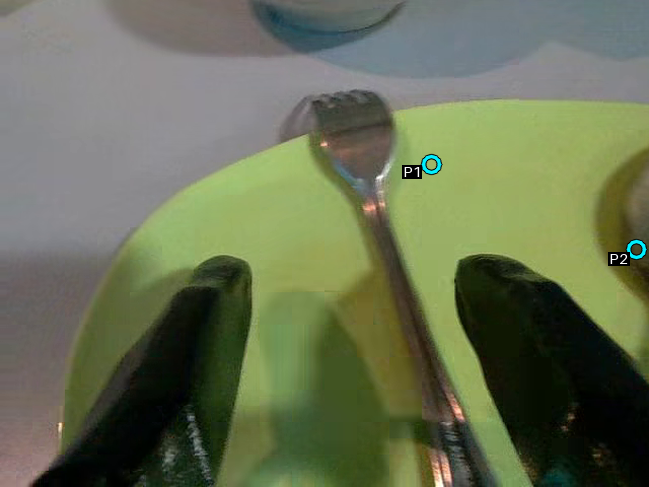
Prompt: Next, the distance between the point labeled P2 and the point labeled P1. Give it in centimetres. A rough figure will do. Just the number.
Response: 6

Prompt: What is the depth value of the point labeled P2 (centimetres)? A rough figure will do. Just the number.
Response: 12

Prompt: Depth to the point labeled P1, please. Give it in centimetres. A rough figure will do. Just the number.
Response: 13

